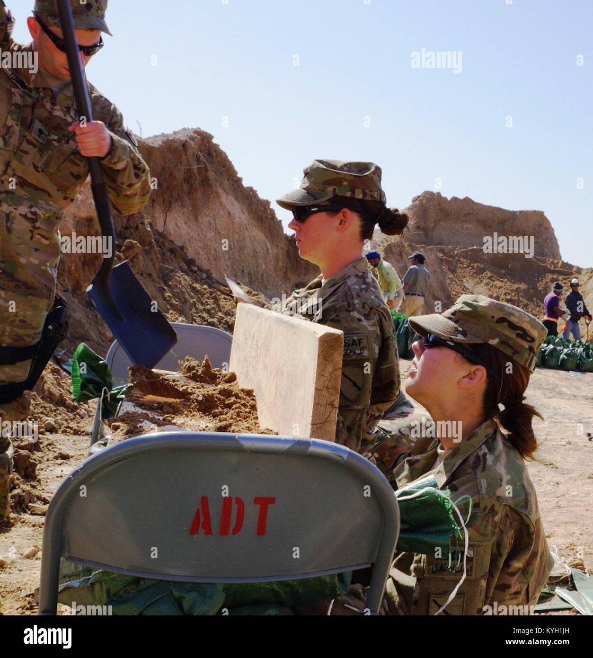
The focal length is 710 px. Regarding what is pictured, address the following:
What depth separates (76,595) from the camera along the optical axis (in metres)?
1.67

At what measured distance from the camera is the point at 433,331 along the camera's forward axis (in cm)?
227

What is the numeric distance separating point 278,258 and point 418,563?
20287 millimetres

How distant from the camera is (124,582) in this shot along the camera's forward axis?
1.67 meters

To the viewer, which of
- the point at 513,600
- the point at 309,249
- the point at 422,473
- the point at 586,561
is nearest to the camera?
the point at 513,600

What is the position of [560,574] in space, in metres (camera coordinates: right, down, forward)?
(1.44, 1.34, 3.89)

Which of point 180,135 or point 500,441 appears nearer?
point 500,441

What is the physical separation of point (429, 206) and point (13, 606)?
38.1 meters

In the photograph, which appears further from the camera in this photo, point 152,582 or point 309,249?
point 309,249

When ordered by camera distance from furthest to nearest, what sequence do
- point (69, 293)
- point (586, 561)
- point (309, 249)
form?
point (69, 293) > point (586, 561) > point (309, 249)

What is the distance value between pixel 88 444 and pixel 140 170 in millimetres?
3550

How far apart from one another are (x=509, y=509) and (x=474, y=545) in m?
0.17

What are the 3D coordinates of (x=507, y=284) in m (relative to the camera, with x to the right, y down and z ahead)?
(11.47, -2.44, 38.84)

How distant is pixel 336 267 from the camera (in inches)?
119

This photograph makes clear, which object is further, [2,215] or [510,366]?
[2,215]

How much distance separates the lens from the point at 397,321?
13.5 metres

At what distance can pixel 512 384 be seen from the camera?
2268 millimetres

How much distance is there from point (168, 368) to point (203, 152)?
16.3 metres

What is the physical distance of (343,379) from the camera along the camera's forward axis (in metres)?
2.79

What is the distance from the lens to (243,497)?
1.50 meters

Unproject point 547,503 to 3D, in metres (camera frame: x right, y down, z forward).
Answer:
(1.98, 1.38, 5.63)

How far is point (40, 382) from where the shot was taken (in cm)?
695
